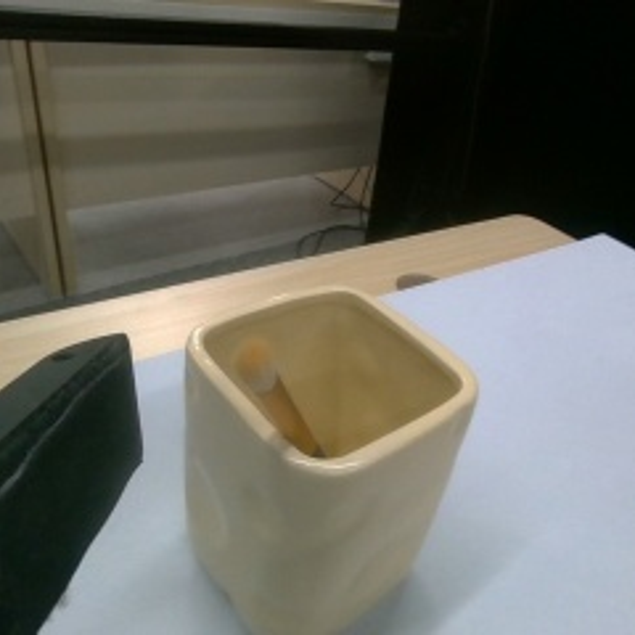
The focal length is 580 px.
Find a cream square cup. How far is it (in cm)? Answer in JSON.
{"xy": [305, 525], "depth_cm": 16.9}
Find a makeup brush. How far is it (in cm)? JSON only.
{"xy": [255, 363], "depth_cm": 14.1}
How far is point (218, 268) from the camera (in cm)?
168.9
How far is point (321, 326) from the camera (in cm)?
24.2
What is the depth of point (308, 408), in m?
0.262
